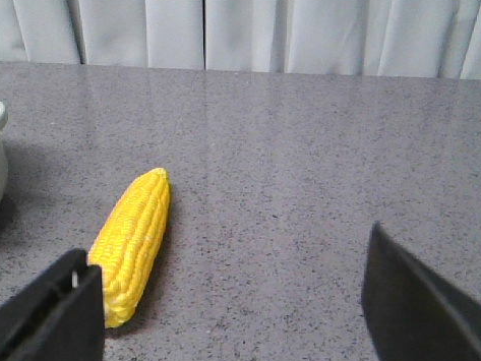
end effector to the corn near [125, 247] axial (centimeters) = 21
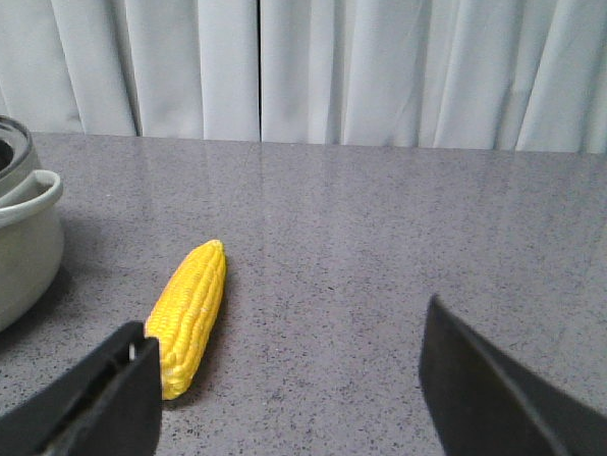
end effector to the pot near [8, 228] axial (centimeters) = 24
